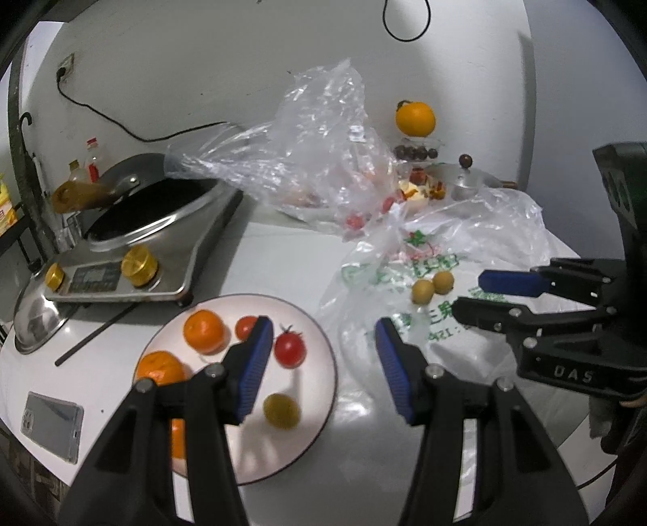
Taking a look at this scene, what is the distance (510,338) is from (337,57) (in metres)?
0.662

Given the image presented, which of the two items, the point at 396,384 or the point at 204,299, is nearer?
the point at 396,384

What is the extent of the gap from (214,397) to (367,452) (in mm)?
129

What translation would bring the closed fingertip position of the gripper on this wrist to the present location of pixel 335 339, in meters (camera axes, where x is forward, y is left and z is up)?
(0.082, -0.012, -0.035)

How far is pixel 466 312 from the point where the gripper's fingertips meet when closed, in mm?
91

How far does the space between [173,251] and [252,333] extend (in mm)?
184

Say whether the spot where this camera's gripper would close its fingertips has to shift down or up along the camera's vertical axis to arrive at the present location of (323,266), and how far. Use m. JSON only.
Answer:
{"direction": "up", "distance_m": 0.029}

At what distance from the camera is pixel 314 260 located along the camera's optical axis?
1.081ft

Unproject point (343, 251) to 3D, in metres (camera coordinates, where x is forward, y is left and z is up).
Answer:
(0.343, -0.030, 0.014)

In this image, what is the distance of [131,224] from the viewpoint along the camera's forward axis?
269mm

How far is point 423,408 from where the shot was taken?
0.208ft

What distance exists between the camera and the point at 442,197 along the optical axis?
1.365 ft

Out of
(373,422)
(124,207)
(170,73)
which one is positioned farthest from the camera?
(170,73)

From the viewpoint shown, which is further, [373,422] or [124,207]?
[124,207]

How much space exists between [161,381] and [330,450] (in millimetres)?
135

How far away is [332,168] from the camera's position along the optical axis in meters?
0.343

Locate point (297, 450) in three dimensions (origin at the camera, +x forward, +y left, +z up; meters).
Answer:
(0.118, 0.015, -0.115)

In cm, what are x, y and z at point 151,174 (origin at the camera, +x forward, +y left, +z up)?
(34.3, 30.2, 15.4)

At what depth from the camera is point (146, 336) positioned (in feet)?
0.750

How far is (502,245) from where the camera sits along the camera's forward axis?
0.880 feet

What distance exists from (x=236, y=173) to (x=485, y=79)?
802mm

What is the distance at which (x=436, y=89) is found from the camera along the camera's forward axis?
52.4 centimetres

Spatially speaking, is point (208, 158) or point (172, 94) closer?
point (208, 158)

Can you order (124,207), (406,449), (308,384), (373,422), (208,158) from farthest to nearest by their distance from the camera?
1. (208,158)
2. (124,207)
3. (308,384)
4. (373,422)
5. (406,449)

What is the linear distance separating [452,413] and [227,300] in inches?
8.66

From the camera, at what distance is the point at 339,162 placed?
13.55 inches

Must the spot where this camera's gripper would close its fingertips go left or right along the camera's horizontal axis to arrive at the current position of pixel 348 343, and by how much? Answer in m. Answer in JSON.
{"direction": "right", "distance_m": 0.023}
